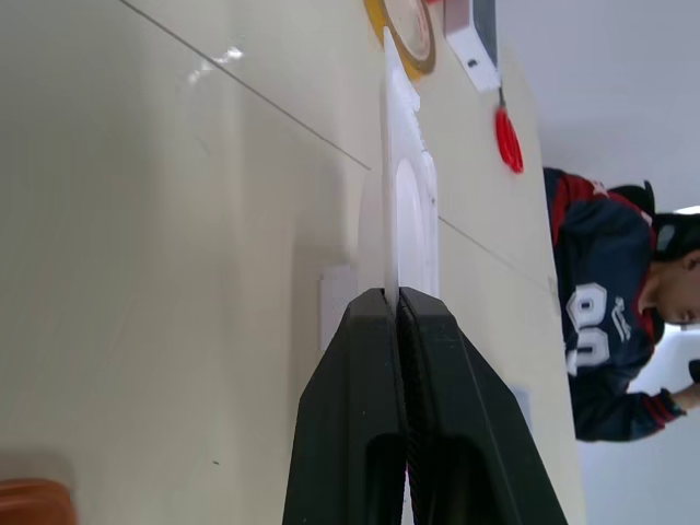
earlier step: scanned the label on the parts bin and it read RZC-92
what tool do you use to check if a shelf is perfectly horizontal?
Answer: a spirit level
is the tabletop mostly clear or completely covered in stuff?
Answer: it's mostly clear, with just a few things on it.
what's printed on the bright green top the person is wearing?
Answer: the top isn't green, it's dark navy with red trim, and it has big white numbers on the front.
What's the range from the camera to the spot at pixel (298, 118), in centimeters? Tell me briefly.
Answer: About 22.1 centimetres.
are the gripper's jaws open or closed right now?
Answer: closed on a thin white piece
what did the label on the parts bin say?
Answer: RZC-92
